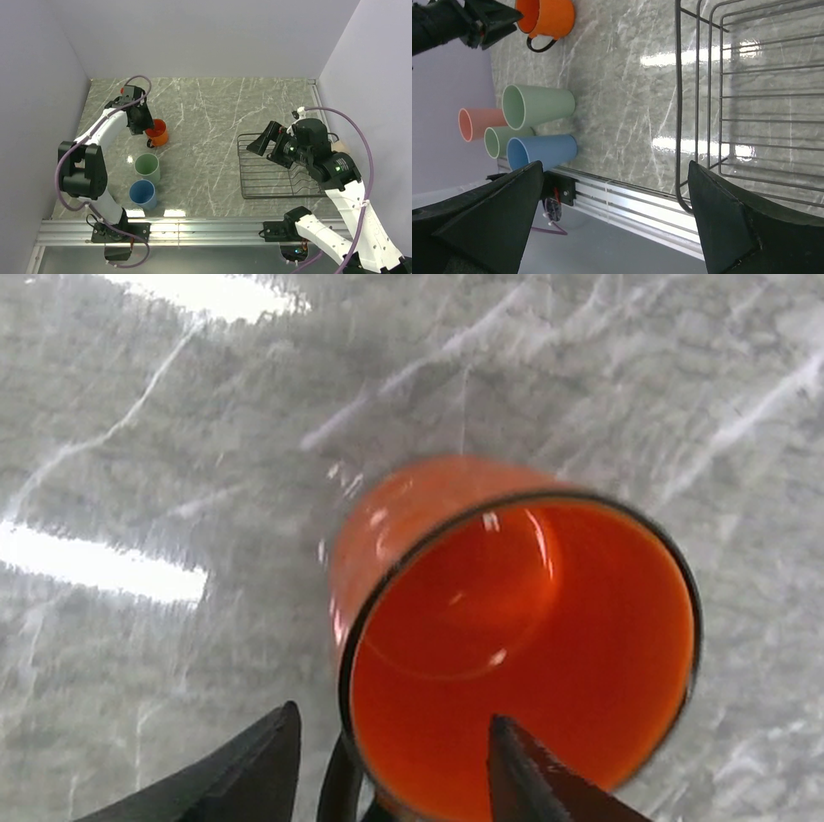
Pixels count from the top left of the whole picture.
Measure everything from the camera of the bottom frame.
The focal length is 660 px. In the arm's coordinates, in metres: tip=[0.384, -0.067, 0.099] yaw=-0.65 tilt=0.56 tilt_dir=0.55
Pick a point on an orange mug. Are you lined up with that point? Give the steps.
Orange mug: pixel (524, 644)
Going straight down, the gripper lands at: (348, 610)
Gap right in the image ≈ 0.061 m
Gap up in the image ≈ -0.014 m
Image right, in the arm's axes = (cos(yaw), sin(yaw)) = (cos(-0.65), sin(-0.65)) = (0.796, -0.605)
Image up, in the arm's axes = (-sin(yaw), cos(yaw)) = (0.605, 0.796)
Move = gap right * image right + gap up * image up = 0.061 * (0.796, -0.605) + (-0.014) * (0.605, 0.796) = (0.040, -0.048) m
Goal = tip + move = (0.384, -0.067) + (0.040, -0.048) = (0.424, -0.115) m
Distance to move = sqrt(0.040^2 + (-0.048)^2) = 0.062 m
Lined up (within 0.02 m)? 0.062 >= 0.02, so no
